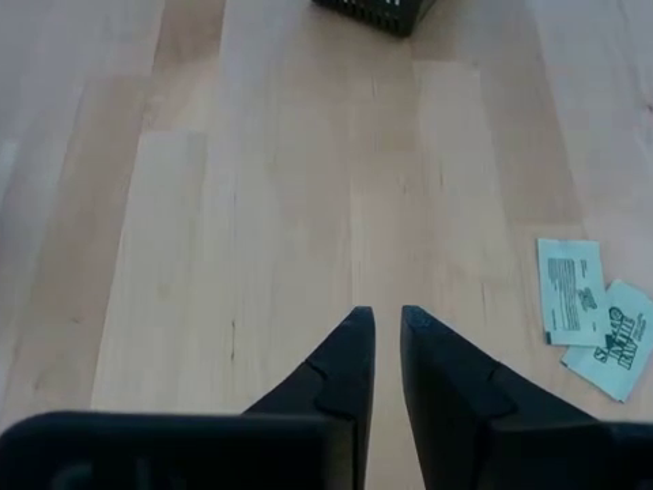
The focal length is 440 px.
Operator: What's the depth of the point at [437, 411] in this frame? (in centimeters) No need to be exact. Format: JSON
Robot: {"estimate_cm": 7}
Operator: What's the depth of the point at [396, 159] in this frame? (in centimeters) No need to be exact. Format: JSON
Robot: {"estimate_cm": 29}
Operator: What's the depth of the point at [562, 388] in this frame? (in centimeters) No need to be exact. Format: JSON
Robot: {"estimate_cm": 23}
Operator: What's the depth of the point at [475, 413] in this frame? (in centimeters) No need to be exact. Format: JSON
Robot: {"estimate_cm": 6}
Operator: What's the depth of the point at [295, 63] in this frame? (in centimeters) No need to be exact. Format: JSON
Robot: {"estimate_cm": 32}
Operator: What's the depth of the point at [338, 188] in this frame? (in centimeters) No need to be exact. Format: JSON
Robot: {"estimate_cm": 28}
